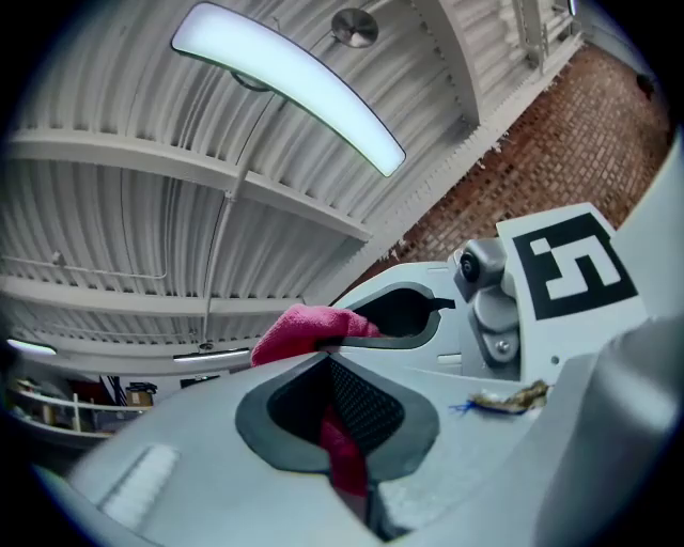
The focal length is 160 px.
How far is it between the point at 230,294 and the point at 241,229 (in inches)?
36.07

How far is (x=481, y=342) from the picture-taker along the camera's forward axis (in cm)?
6.3

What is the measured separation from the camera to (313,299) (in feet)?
7.03

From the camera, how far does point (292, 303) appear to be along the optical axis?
223.5cm

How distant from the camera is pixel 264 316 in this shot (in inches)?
92.41

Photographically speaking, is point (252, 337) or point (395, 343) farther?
point (252, 337)

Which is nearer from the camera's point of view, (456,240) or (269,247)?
(456,240)

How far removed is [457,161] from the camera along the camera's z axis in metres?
1.05

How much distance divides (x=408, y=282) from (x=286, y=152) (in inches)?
43.68

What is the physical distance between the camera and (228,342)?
2419 millimetres

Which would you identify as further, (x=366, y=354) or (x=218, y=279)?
(x=218, y=279)

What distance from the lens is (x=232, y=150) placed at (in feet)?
2.18

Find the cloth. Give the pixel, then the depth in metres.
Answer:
(309,330), 0.101 metres

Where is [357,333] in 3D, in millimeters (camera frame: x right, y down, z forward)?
(9, 44, 113)

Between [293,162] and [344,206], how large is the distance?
0.60m

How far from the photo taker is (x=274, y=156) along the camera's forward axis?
0.82 metres

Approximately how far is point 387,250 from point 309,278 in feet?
3.58

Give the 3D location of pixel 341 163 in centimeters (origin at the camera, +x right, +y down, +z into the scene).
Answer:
(-2.9, -79.8, 104.6)
